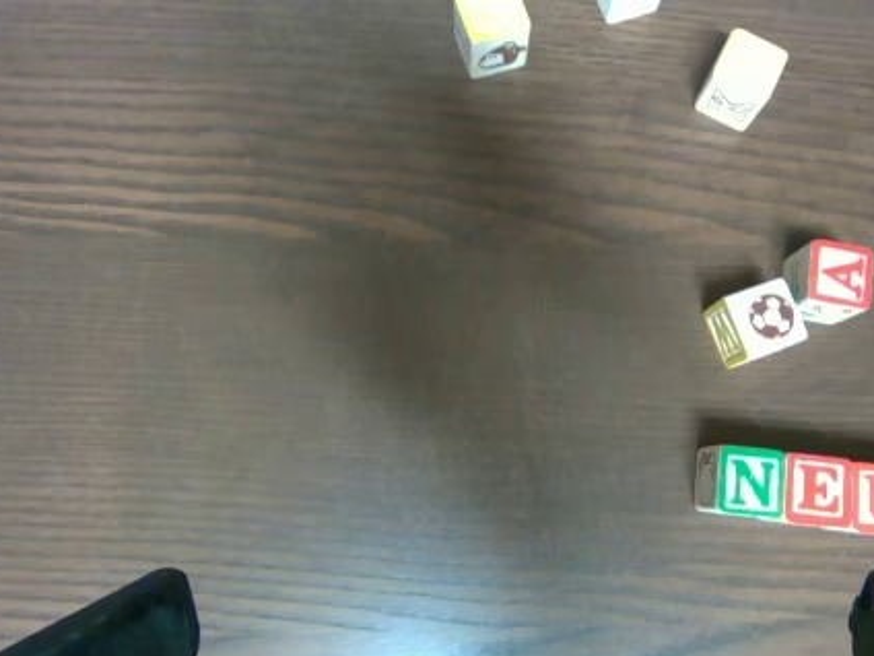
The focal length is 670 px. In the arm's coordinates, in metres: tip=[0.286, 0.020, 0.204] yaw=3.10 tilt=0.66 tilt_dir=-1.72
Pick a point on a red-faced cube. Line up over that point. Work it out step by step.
Red-faced cube: pixel (831, 267)
Spot straight below the gripper: (475, 538)
Error right in the picture ≈ 0.159 m
Error up in the picture ≈ 0.124 m
Picture right, in the arm's axes = (cos(yaw), sin(yaw)) = (cos(3.10), sin(3.10)) = (-0.999, 0.042)
Picture up, in the arm's axes = (-sin(yaw), cos(yaw)) = (-0.042, -0.999)
Move = error right * picture right + error up * picture up = 0.159 * (-0.999, 0.042) + 0.124 * (-0.042, -0.999) = (-0.164, -0.117) m
Target = tip + move = (0.286, 0.020) + (-0.164, -0.117) = (0.122, -0.097) m
Distance to move = sqrt((-0.164)^2 + (-0.117)^2) = 0.201 m
Lined up already (within 0.02 m)? 0.201 >= 0.02, so no
